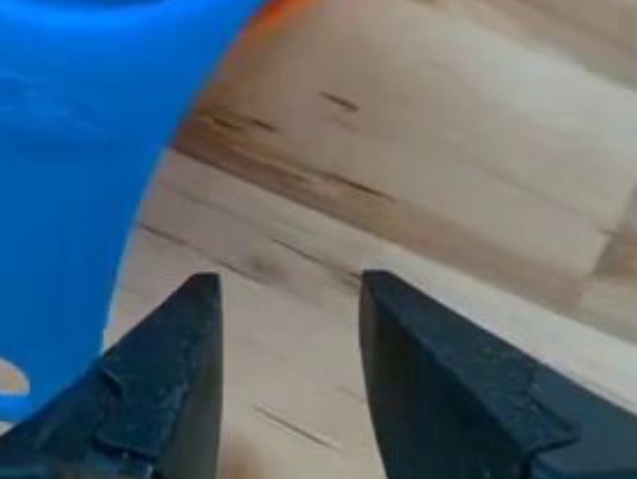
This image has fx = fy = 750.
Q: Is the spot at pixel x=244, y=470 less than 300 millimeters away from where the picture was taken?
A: yes
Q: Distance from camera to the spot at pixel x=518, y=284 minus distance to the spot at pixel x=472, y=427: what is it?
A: 80 millimeters
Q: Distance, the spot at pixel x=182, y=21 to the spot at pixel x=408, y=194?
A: 77 millimeters
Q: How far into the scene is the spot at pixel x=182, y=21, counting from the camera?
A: 80 millimeters
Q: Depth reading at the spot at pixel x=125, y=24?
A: 80 millimeters
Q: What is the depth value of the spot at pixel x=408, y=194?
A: 149 millimeters
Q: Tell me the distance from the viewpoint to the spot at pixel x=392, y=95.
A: 143 millimeters
